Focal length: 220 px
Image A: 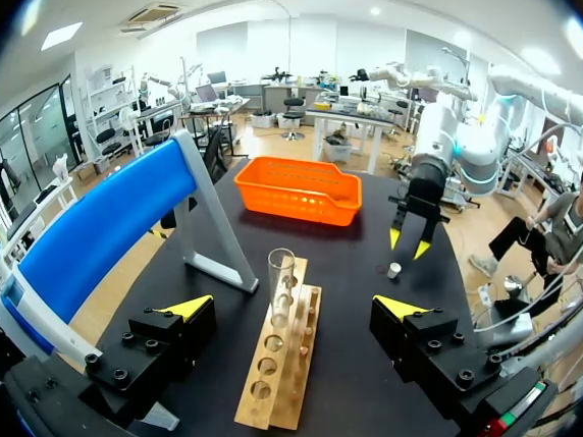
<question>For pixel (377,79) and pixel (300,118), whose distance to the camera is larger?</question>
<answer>Pixel (300,118)</answer>
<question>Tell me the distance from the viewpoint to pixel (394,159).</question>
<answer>259 cm</answer>
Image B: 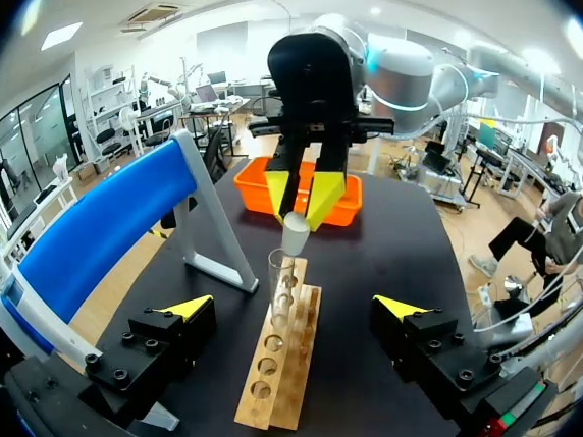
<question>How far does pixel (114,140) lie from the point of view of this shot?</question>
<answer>286 cm</answer>
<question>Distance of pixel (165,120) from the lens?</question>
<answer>181 cm</answer>
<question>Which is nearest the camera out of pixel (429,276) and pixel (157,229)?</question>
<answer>Pixel (429,276)</answer>
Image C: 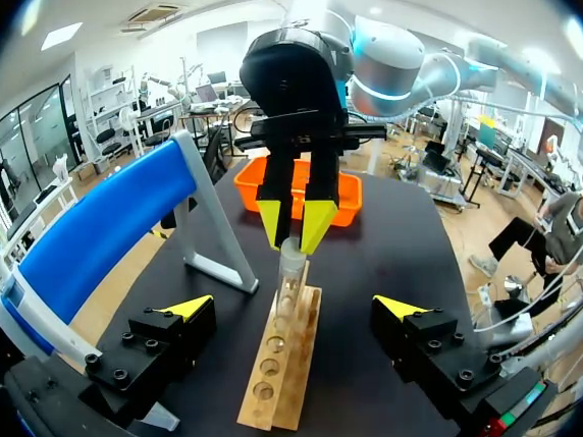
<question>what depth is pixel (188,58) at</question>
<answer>422 cm</answer>
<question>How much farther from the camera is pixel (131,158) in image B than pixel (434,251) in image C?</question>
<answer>250 cm</answer>
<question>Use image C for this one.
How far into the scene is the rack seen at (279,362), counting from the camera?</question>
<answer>20 cm</answer>
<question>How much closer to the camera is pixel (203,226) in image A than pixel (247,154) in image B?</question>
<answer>219 cm</answer>
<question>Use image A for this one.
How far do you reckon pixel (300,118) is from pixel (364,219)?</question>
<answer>300 cm</answer>
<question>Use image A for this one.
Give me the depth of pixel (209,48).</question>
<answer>412 cm</answer>
